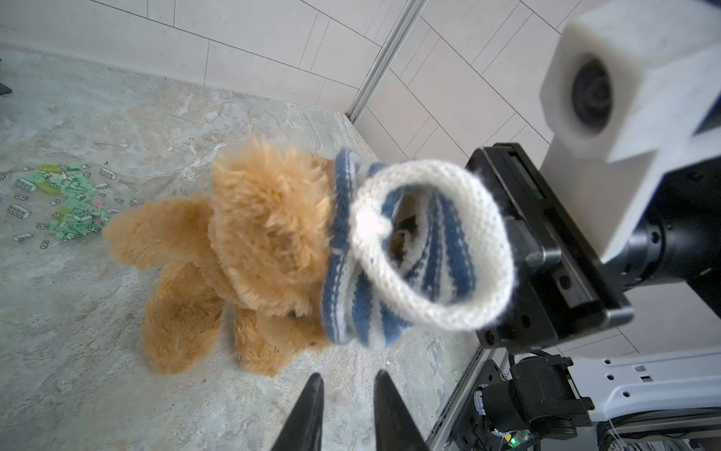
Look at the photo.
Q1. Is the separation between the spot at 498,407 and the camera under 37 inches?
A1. Yes

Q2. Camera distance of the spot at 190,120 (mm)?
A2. 442 millimetres

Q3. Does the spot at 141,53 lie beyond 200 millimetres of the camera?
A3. Yes

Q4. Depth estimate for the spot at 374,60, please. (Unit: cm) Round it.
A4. 75 centimetres

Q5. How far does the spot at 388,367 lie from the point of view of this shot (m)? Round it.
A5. 0.38 metres

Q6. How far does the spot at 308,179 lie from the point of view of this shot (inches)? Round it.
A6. 4 inches

